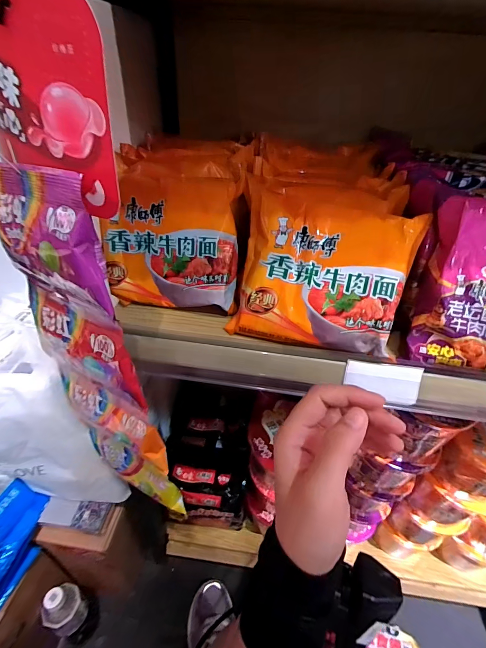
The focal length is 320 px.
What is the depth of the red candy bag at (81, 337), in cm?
31.0
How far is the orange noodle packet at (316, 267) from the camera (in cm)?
31.8
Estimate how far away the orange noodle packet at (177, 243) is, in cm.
35.3
